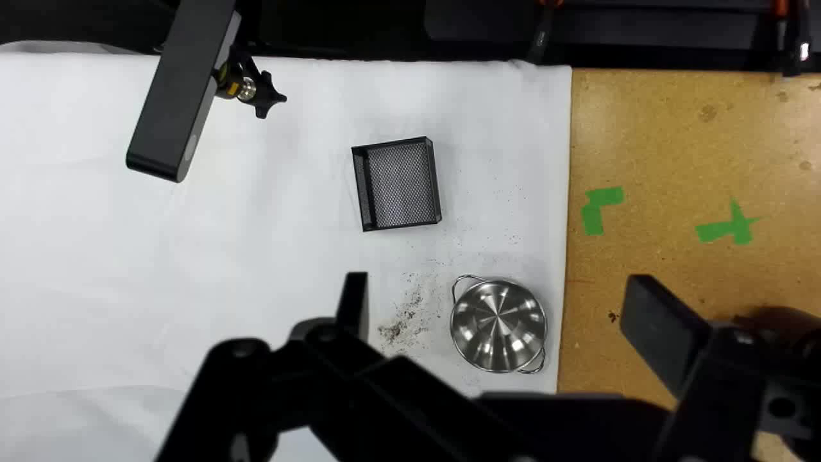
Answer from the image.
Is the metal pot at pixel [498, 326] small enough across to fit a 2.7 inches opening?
nope
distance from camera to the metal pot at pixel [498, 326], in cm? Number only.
62.5
